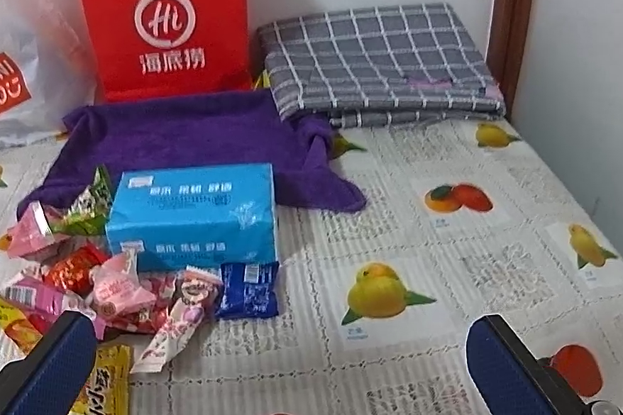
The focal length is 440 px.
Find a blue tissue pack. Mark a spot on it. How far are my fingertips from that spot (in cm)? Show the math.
Where the fingertips would meet: at (286, 311), depth ≈ 12.9 cm
Blue tissue pack: at (204, 215), depth ≈ 37.8 cm
Forward = object depth − fingertip depth = 37.8 − 12.9 = 24.9 cm
Right of the fingertips ≈ -7.0 cm
Down from the fingertips ≈ -1.5 cm
Distance = √(forward² + right² + down²) = √(24.9² + (-7.0)² + (-1.5)²) = 25.9 cm
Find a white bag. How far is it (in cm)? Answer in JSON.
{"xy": [7, 61], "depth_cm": 51.6}
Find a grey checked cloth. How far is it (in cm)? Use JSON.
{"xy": [393, 64], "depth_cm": 63.7}
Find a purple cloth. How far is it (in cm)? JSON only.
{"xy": [220, 128], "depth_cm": 59.8}
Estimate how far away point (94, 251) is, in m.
0.407
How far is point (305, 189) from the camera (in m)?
0.462
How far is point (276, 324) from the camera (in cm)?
35.1
